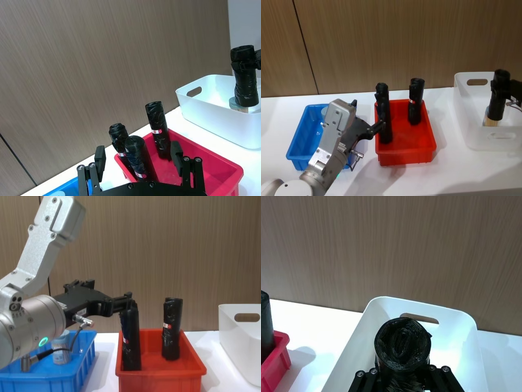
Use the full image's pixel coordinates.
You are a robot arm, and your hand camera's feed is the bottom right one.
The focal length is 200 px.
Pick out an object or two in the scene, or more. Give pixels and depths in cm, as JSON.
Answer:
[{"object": "black roll", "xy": [402, 345], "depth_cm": 13.1}]

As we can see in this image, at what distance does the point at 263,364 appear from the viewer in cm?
30.4

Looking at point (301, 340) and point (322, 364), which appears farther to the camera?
point (301, 340)

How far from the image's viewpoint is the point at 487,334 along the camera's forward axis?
0.485 m

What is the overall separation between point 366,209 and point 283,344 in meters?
0.280

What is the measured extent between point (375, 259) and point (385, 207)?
108mm

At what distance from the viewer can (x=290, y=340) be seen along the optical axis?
435 millimetres

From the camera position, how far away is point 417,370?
121mm

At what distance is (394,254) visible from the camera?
1.357 ft

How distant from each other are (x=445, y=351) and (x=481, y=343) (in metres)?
0.114

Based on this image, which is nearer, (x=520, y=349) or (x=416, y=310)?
(x=416, y=310)

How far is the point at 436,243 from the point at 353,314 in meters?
0.271

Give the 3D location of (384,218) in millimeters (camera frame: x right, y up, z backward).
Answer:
(-12, 143, -374)

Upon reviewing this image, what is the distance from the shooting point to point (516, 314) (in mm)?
451

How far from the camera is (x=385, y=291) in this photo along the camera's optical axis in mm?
472

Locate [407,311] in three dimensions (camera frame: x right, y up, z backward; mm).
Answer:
(31, -34, -387)

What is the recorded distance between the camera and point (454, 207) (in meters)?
0.343

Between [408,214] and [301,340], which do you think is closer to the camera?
[408,214]
